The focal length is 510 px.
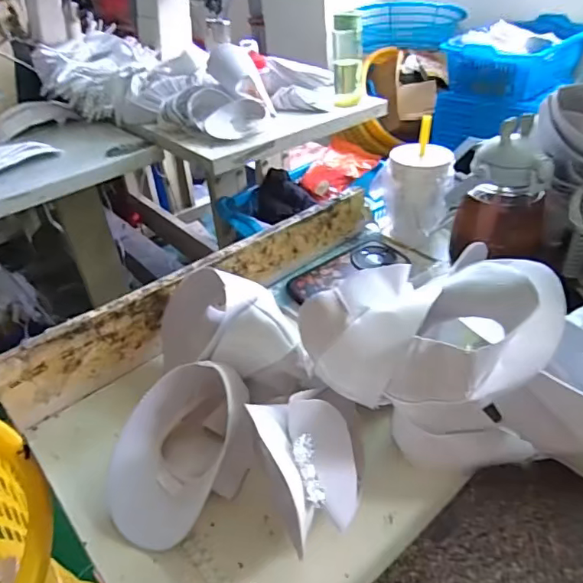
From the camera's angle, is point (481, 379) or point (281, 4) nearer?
point (481, 379)

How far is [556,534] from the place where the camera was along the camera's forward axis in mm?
390

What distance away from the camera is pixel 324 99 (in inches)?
51.13

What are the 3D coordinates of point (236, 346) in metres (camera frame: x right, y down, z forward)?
(-0.053, 0.053, 0.490)

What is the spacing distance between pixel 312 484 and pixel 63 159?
3.819 ft

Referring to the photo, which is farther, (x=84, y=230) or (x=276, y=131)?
(x=84, y=230)

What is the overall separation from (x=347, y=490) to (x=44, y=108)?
4.846ft

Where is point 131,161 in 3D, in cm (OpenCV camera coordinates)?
(-41.5, -33.6, 131.5)

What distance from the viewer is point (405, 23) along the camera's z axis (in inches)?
75.23

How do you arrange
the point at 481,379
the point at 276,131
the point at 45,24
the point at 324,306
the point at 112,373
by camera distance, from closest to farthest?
the point at 481,379, the point at 324,306, the point at 112,373, the point at 276,131, the point at 45,24

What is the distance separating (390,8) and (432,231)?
147.6 cm

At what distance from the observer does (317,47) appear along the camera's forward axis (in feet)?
7.09

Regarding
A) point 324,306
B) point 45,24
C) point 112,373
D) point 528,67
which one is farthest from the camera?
point 45,24

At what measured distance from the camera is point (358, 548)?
0.41 metres

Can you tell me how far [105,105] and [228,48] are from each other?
1.301ft

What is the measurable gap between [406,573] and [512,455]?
149mm

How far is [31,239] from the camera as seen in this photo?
6.561 feet

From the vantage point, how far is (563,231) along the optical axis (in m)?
0.66

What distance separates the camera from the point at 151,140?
4.313ft

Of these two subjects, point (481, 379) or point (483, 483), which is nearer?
point (481, 379)

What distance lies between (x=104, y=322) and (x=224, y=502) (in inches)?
9.09

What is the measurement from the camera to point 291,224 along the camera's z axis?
0.67m

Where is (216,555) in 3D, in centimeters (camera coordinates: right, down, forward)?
(-6.1, 21.7, 41.9)
